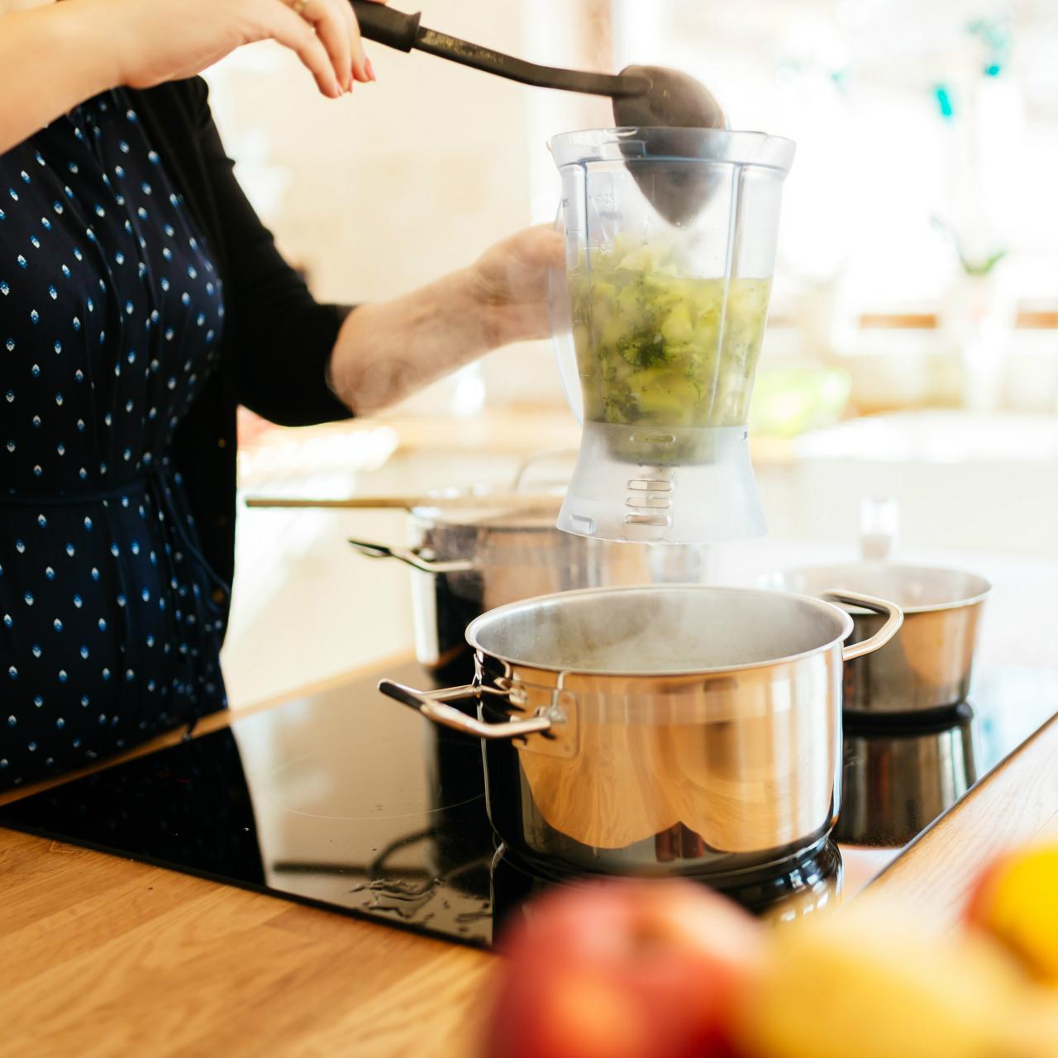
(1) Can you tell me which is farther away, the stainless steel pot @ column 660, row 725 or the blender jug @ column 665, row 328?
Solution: blender jug
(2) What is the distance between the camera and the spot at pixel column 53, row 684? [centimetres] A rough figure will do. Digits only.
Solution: 129
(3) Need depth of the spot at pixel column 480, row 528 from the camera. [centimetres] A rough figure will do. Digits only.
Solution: 138
